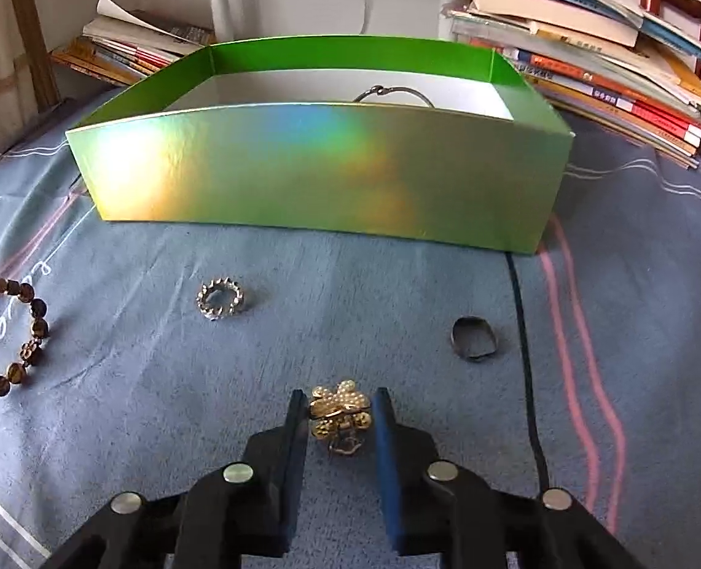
**Question:** Of the gold pearl brooch @ column 341, row 409 and the surface at column 603, row 340, which has the smaller depth? Format: JSON
**Answer:** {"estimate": "gold pearl brooch @ column 341, row 409"}

**Question:** What distance separates the surface at column 97, row 323 from the camera? In centimeters, please. Format: JSON
**Answer:** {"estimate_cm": 16.3}

**Question:** Check whether the surface at column 236, row 371 lies at a greater depth than the surface at column 466, row 464. Format: JSON
**Answer:** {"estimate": true}

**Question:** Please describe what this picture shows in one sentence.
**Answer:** A black gripper is positioned around a gold-coloured ornament with pearl-like beads on a blue-grey cloth, with two ring-shaped items, part of a beaded bracelet, a shiny green box and stacks of books and papers also in view.

**Question:** Could you estimate how far the surface at column 571, row 372 is from the camera? In centimeters, please. Format: JSON
**Answer:** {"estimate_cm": 14.0}

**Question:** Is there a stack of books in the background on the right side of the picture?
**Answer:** Yes, there is a stack of books in the background on the right.

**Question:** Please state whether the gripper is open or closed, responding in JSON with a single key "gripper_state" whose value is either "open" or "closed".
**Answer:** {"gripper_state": "open"}

